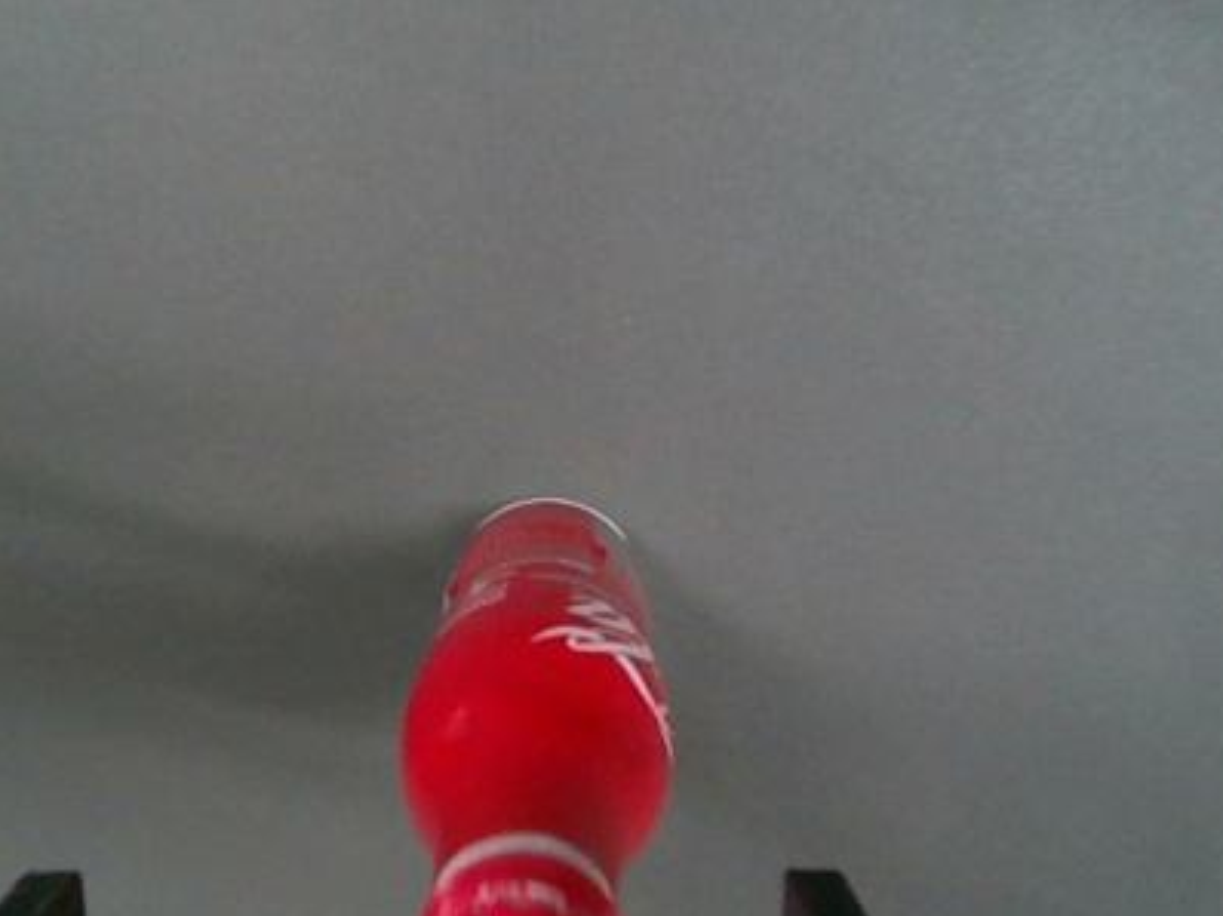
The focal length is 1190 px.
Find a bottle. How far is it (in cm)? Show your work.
Location: (533, 733)
Opposite edges: (410, 800), (662, 800)
Size in the image = 662 - 410 = 252 px
Physical size ≈ 4.4 cm
Depth = focal length * physical size / size in the image = 1190 * 4.4 / 252 = 20.8 cm
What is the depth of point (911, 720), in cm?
34.5
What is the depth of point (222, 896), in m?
0.362
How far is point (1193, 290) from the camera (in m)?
0.318
